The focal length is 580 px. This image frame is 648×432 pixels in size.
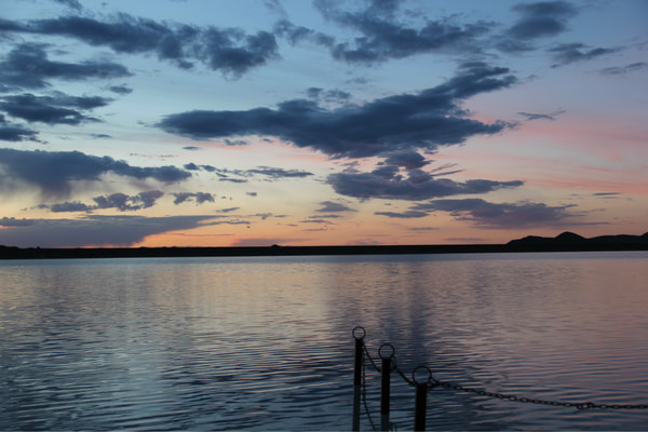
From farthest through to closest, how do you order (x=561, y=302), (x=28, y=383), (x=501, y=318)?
(x=561, y=302)
(x=501, y=318)
(x=28, y=383)

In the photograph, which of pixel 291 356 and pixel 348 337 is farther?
pixel 348 337

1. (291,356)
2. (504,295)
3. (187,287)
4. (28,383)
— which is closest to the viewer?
(28,383)

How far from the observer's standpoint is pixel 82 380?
20.5m

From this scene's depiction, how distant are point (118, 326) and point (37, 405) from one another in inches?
755

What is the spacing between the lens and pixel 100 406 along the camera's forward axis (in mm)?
16891

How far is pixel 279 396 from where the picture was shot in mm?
17797

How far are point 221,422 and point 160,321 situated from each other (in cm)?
2441

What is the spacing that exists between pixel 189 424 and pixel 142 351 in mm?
12350

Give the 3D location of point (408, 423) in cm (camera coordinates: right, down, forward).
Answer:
(221, 542, 1502)

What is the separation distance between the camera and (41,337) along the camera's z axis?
3192cm

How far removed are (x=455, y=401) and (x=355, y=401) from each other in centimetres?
385

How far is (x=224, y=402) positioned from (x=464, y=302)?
3624 centimetres

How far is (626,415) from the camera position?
15.9 m

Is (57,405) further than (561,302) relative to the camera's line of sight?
No

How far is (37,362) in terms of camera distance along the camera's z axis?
2444cm

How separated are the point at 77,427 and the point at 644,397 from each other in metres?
16.5

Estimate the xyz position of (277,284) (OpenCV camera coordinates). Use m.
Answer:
(-6.50, 9.49, 79.69)

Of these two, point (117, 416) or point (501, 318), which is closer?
point (117, 416)

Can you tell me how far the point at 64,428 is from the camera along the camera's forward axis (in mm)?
14930

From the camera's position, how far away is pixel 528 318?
38.1 meters

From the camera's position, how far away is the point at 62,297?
61.7m

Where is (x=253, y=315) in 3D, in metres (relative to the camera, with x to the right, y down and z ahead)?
(-5.01, 7.07, 40.78)
